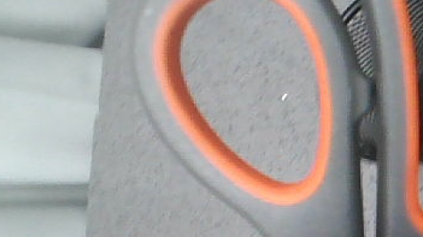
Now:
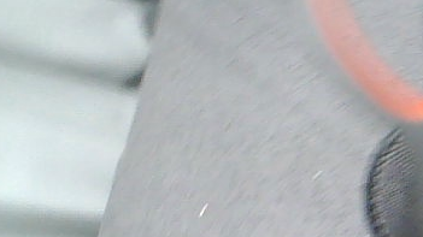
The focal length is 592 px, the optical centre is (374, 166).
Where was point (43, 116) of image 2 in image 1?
[9, 87]
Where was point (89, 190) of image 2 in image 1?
[71, 156]
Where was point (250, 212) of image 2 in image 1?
hidden
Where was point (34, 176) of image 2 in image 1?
[12, 148]
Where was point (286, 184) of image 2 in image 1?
[255, 114]
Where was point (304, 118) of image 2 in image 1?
[262, 46]
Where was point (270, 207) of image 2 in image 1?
[244, 139]
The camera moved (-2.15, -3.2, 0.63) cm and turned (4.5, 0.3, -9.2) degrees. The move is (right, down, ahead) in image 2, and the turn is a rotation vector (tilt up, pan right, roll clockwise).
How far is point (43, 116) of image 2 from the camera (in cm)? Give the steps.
In image 1: (9, 87)
Lens distortion: too large to triangulate
Depth by eye ≈ 48.6 cm
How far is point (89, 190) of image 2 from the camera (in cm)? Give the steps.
In image 1: (71, 156)
Lens distortion: small
Without the rotation = (71, 156) rotated by (-4.5, -0.3, 9.2) degrees = (69, 154)
Parallax in y = 154 - 190 = -36 px
Pixels from centre = 154 - 166 = -12 px
Depth = (focal length × move down - pixels from centre × move ahead) / parallax = (592 × (-3.2) - (-12) × 0.63) / (-36) = (-1894.4 - (-7.56)) / (-36) = -1886.84 / (-36) = 52.4 cm
